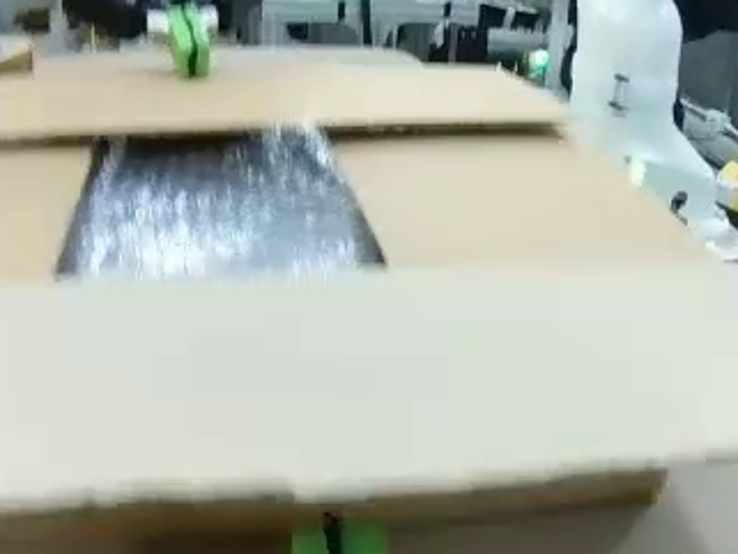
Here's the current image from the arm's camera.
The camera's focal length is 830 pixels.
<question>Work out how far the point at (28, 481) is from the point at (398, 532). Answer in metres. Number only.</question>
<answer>0.197</answer>
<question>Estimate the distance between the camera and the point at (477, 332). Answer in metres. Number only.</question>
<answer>0.195</answer>
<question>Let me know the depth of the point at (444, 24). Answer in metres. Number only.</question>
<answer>2.201</answer>
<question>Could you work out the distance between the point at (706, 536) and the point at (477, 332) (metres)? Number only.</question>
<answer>0.183</answer>
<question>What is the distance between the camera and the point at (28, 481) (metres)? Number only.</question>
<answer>0.126</answer>
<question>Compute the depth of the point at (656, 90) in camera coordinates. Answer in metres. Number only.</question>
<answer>0.794</answer>
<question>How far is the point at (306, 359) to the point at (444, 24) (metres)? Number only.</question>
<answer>2.154</answer>
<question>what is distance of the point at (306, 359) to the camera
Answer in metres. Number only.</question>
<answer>0.178</answer>
